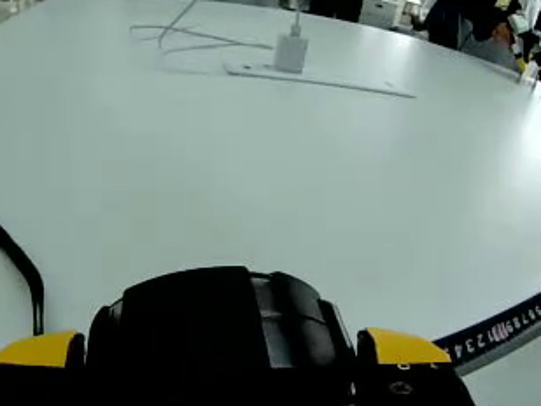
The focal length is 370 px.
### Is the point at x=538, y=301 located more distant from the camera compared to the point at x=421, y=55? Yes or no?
No.

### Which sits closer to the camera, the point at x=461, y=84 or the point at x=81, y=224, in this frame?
The point at x=81, y=224.

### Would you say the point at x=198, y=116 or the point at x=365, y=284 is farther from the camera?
The point at x=198, y=116.

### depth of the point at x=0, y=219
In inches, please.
7.5 inches.

